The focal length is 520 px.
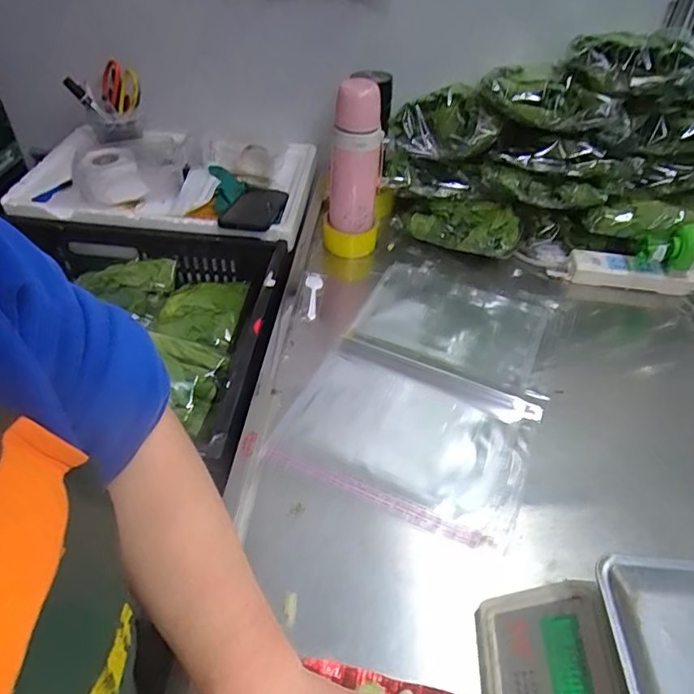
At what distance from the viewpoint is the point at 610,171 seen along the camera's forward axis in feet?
2.534

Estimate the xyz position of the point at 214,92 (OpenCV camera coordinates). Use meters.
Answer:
(-0.228, -0.438, 0.902)

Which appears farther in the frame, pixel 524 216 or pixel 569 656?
pixel 524 216

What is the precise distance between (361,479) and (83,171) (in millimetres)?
661

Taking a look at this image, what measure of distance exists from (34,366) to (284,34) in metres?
0.756

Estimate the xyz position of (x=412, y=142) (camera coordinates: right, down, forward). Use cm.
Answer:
(10.1, -31.7, 81.0)

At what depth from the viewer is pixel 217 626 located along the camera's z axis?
318mm

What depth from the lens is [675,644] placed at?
36.0 centimetres

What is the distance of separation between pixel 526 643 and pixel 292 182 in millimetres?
816

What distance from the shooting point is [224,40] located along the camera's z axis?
85.0cm

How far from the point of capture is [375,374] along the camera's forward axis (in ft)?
2.062

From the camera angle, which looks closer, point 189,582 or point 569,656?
point 189,582

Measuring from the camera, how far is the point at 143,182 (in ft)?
2.798

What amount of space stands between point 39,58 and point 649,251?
1061 mm

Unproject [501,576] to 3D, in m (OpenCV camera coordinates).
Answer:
(0.146, 0.217, 0.495)

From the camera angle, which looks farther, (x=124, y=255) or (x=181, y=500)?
(x=124, y=255)

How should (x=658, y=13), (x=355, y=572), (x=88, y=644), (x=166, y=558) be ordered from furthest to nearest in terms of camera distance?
(x=658, y=13), (x=355, y=572), (x=166, y=558), (x=88, y=644)

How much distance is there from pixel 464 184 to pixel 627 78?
9.86 inches

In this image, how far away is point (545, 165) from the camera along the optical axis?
79.0 centimetres

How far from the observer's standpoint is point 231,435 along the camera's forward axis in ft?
1.826

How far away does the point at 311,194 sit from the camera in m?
0.933

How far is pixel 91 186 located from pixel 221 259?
0.243m

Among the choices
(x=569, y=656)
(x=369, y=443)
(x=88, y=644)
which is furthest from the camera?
(x=369, y=443)
